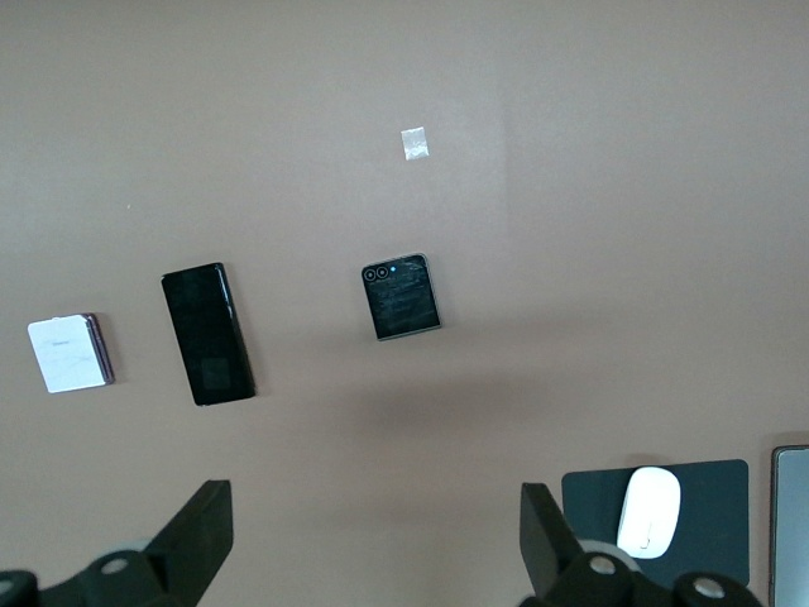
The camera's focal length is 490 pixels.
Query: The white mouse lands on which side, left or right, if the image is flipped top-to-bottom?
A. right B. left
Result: A
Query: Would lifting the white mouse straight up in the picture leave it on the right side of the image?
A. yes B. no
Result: A
